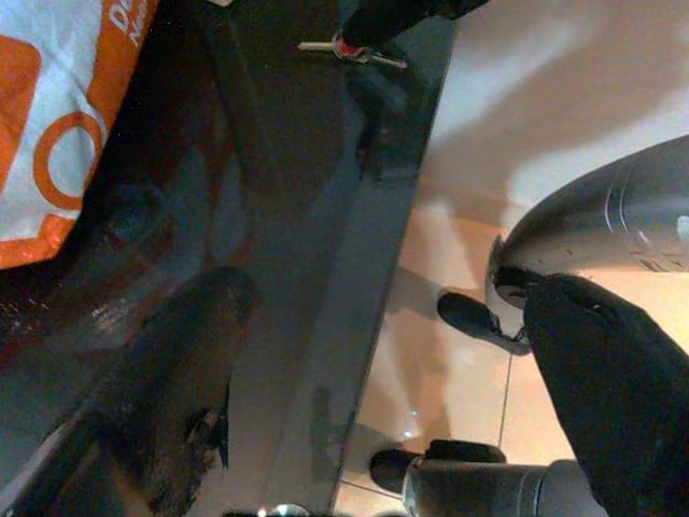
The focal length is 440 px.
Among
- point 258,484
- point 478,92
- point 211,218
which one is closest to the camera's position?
point 258,484

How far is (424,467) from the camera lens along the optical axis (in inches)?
16.68

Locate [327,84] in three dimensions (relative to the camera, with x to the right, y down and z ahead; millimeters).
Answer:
(-15, -130, 326)

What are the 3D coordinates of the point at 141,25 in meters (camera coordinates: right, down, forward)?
(-0.151, -0.171, 0.318)

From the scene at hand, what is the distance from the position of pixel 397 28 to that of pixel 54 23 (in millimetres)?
200

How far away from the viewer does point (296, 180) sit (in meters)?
0.30

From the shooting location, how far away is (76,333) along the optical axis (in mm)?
277

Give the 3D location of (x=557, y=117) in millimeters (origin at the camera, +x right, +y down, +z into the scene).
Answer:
(307, -207, 639)

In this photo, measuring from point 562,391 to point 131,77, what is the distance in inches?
14.45

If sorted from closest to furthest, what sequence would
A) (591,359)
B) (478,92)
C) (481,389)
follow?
(591,359) → (478,92) → (481,389)

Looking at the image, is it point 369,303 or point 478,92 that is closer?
point 369,303

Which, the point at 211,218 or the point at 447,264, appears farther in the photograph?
the point at 447,264

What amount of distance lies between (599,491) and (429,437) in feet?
2.47

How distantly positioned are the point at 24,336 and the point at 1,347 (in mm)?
14

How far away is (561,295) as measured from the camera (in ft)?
0.29

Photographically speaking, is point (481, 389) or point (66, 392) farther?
point (481, 389)

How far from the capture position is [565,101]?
0.61 metres

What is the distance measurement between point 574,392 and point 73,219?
0.30 m

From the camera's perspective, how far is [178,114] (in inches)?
12.78

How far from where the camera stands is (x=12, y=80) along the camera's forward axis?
0.746 feet

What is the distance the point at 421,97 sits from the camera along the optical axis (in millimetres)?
314

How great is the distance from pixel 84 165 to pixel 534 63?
53.6cm

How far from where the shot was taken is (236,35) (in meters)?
0.35
